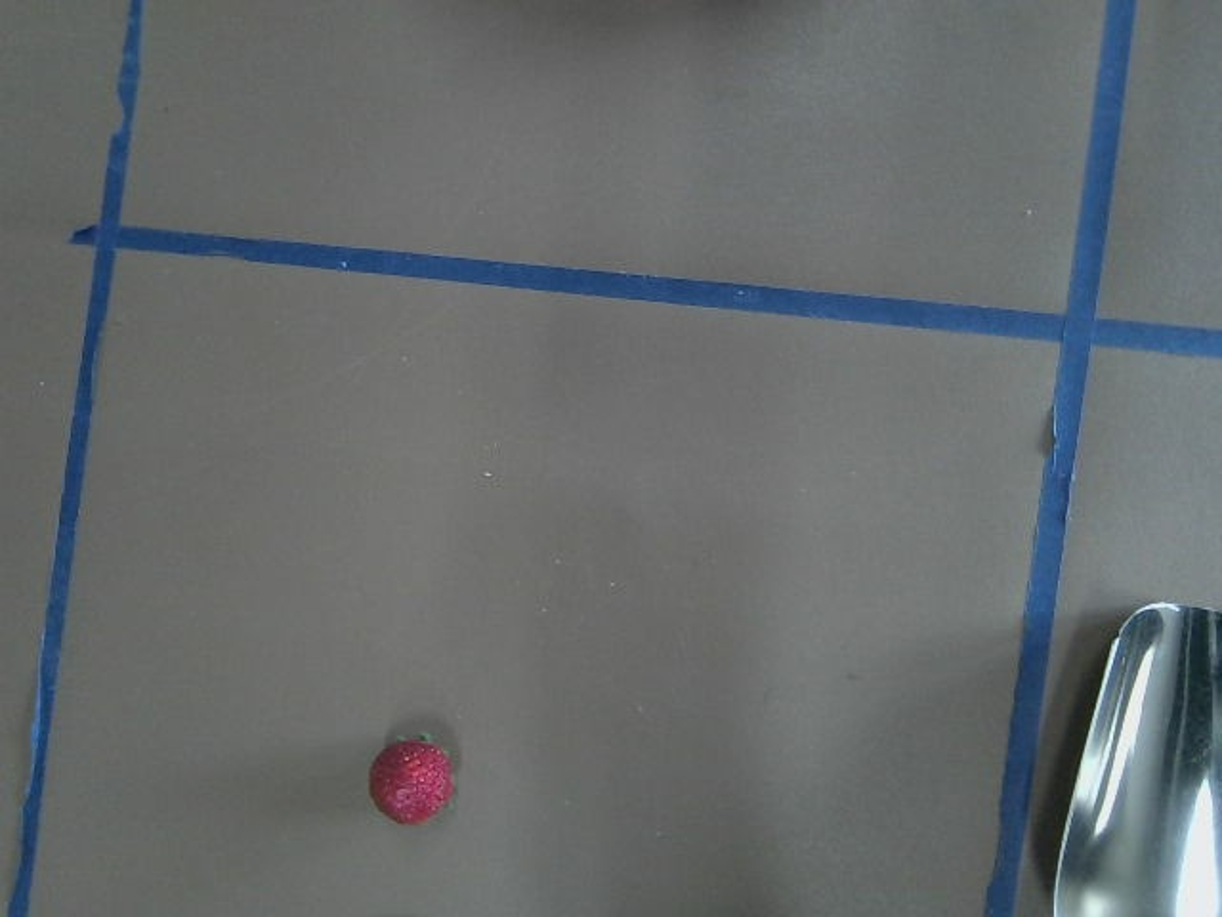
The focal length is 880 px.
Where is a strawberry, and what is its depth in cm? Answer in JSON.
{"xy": [409, 774], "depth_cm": 33.9}
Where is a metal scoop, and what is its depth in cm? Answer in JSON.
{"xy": [1142, 831], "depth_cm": 30.0}
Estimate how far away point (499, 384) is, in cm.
35.9
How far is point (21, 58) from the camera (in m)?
0.40
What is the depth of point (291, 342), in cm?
37.4
